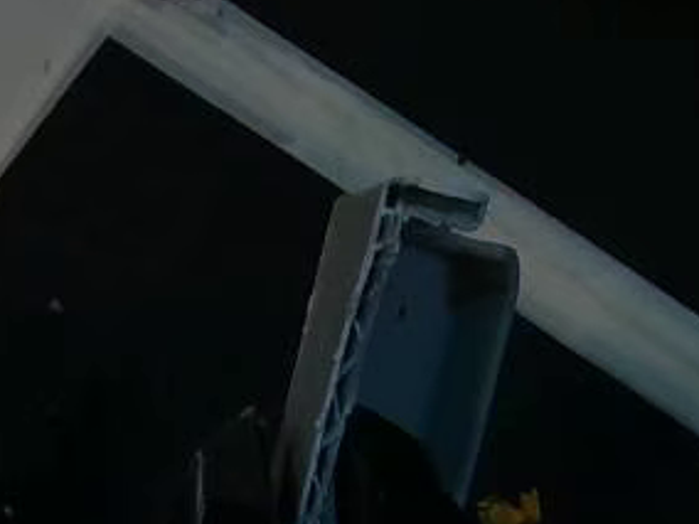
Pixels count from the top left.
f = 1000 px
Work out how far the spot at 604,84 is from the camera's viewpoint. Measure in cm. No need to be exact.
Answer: ~72cm
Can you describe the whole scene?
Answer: The scene is dimly lit, with a mostly black background. A pale bar runs diagonally down to the right, and a grey-blue piece with a ribbed edge stands in front of it. A small yellow bit shows at the bottom, toward the right.
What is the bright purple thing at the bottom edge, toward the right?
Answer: The small thing there is yellow, not purple.
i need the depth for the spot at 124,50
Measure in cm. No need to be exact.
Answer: ~73cm
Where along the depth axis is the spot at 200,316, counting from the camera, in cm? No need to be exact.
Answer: ~70cm
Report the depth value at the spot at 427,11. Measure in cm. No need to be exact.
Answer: ~73cm
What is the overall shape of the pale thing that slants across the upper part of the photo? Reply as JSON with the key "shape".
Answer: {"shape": "long straight bar"}
